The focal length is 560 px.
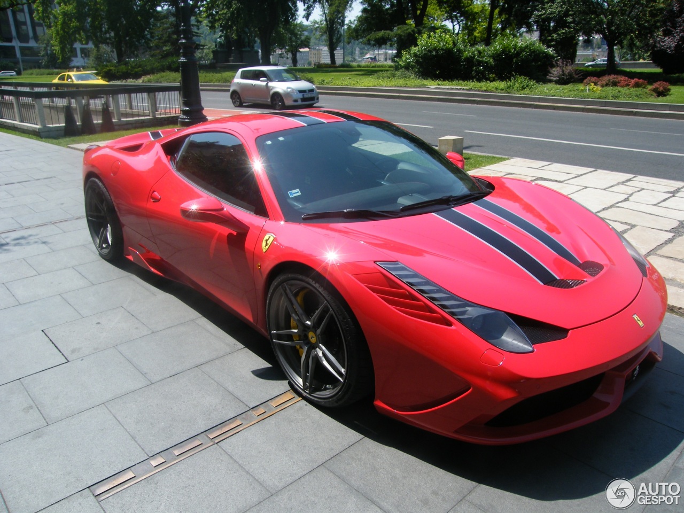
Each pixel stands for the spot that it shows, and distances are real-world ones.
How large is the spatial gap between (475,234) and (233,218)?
140 centimetres

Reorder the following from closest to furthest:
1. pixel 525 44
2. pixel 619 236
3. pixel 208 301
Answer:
pixel 619 236 → pixel 208 301 → pixel 525 44

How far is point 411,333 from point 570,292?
77 cm

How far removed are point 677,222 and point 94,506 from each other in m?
6.00

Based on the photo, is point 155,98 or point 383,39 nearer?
point 155,98

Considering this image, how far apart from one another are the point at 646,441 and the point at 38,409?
3.09 meters

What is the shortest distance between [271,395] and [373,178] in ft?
4.60

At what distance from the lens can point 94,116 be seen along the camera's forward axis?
49.0ft

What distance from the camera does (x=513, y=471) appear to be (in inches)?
96.2

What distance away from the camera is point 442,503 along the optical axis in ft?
7.47

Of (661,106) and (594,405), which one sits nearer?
(594,405)

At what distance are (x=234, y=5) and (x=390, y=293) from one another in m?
46.6

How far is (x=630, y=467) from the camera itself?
2441mm

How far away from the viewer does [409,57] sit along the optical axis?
29359 mm

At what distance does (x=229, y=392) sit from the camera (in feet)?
10.3

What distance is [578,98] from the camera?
739 inches

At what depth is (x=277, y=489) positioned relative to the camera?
2396mm

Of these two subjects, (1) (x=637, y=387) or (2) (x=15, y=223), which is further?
(2) (x=15, y=223)

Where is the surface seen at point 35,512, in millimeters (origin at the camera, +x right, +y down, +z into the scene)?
(-1263, 1055, 2299)

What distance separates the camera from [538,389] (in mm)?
2145

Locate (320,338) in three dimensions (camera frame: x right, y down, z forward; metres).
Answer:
(-0.11, 0.41, 2.79)

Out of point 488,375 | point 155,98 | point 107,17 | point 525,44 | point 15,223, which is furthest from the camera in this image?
point 107,17

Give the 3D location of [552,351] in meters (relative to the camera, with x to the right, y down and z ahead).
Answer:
(0.83, 0.38, 2.21)
